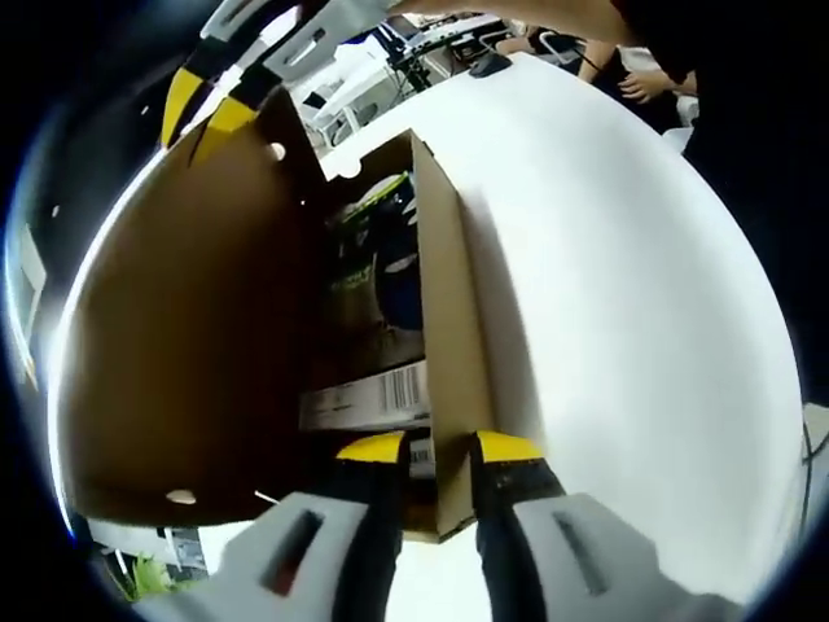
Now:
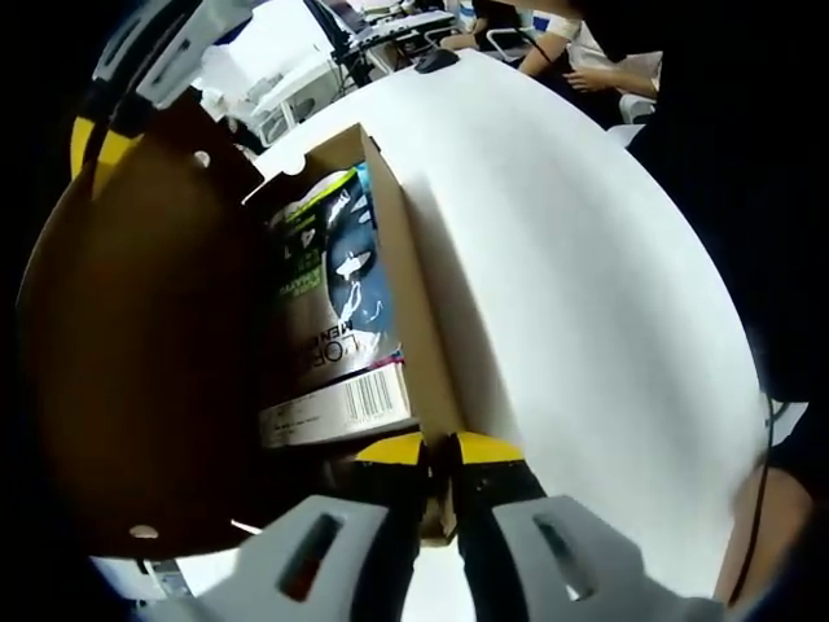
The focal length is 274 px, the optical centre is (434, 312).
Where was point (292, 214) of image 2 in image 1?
[348, 215]
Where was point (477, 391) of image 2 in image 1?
[512, 397]
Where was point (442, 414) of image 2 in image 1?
[466, 412]
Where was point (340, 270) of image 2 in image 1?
[387, 269]
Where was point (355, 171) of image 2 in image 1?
[406, 176]
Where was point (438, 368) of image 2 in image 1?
[473, 370]
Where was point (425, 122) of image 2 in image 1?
[481, 127]
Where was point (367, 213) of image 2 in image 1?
[415, 216]
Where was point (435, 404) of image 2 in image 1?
[458, 403]
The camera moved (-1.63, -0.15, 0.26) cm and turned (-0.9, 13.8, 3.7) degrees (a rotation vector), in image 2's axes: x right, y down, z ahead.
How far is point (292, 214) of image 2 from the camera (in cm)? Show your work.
Match in image 1: (348, 215)
Lens distortion: too large to triangulate
Depth by eye: about 21.8 cm
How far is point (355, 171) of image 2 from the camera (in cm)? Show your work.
Match in image 1: (406, 176)
Lens distortion: too large to triangulate
Depth by eye: about 20.0 cm
